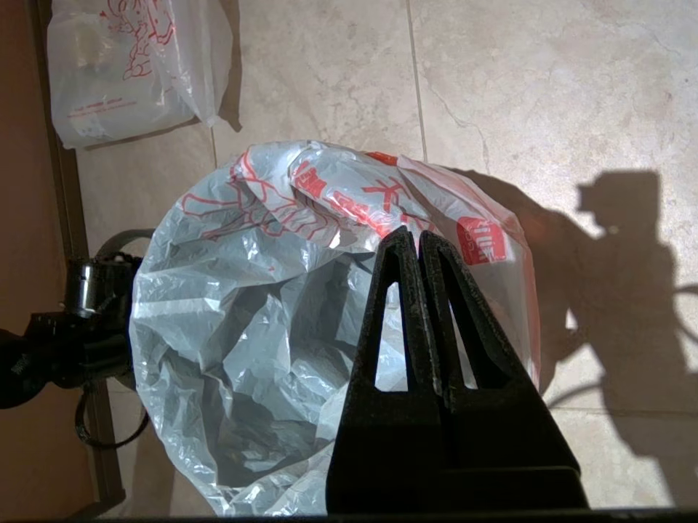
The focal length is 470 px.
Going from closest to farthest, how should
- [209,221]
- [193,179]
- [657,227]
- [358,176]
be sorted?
[358,176]
[209,221]
[657,227]
[193,179]

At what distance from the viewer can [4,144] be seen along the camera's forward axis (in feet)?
2.409

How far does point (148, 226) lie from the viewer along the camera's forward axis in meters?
0.745

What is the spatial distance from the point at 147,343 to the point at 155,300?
33 mm

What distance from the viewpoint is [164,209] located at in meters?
0.726

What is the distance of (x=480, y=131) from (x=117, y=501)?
832mm

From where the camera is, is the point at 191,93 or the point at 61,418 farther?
the point at 61,418

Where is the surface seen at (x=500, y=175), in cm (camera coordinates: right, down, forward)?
(15.9, -9.0, 47.6)

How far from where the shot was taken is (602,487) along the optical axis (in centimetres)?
44.7

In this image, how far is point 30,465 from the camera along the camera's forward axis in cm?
73.3

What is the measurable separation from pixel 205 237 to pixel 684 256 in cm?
41.3

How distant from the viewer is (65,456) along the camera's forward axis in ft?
2.543

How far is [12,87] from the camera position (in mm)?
750

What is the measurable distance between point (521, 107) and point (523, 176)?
69mm

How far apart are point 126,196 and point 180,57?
291mm

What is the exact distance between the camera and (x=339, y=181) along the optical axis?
0.248 meters

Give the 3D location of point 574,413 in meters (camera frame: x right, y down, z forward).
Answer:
(0.229, 0.155, 0.455)

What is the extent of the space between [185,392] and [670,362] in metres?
0.426

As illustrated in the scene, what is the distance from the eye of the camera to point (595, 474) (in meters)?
0.449

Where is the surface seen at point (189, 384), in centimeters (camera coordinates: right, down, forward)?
(-12.1, 9.4, 36.6)

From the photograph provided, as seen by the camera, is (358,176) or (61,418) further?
(61,418)

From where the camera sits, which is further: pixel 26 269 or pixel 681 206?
pixel 26 269

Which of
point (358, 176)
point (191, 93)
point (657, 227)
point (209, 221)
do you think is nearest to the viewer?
point (358, 176)
